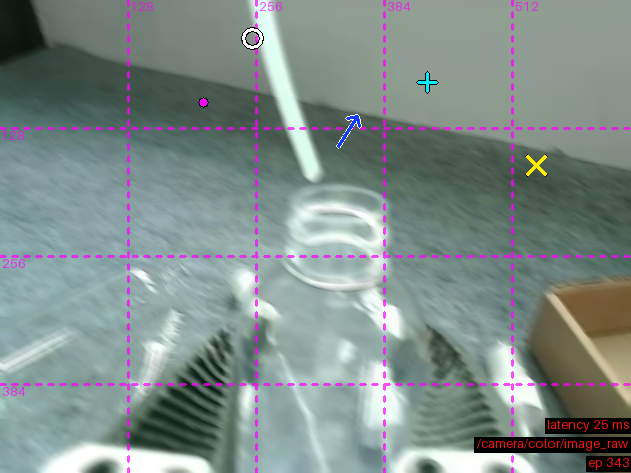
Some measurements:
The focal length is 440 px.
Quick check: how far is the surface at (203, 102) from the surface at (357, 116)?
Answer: 17.3 cm
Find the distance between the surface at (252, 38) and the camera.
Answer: 49.0 cm
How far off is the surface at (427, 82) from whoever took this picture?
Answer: 43.0 cm
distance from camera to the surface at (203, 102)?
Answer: 49.6 cm
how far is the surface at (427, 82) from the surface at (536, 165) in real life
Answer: 12.9 cm
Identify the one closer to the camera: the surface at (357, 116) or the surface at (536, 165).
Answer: The surface at (536, 165)
